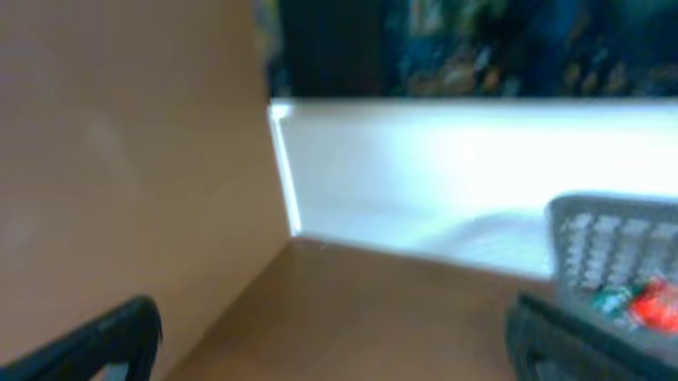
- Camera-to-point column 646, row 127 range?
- 23.2 inches
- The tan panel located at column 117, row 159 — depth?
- 20.6 inches
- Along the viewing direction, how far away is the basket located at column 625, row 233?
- 22.3 inches
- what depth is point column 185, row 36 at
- 24.2 inches
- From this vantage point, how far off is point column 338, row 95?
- 35.7 inches
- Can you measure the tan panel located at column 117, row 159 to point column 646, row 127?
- 34.6 inches
